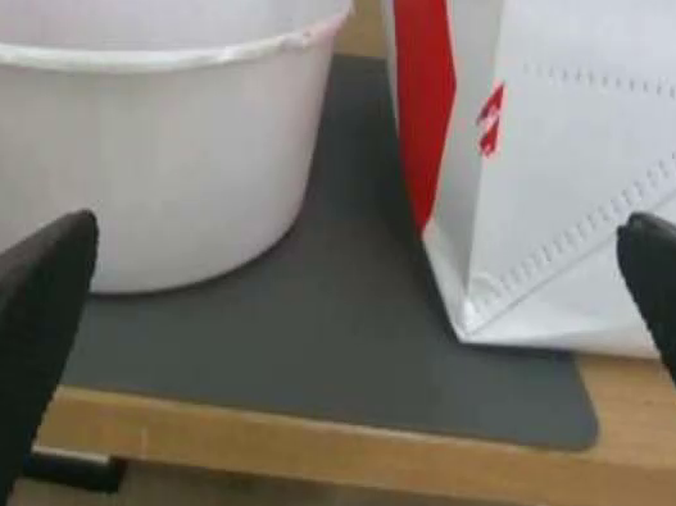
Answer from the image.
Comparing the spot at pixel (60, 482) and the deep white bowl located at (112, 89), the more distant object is the spot at pixel (60, 482).
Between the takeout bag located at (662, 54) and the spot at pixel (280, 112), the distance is 173mm.
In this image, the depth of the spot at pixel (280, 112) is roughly 305mm.
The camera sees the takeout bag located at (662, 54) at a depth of 277mm.
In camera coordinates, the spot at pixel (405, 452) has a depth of 285mm.
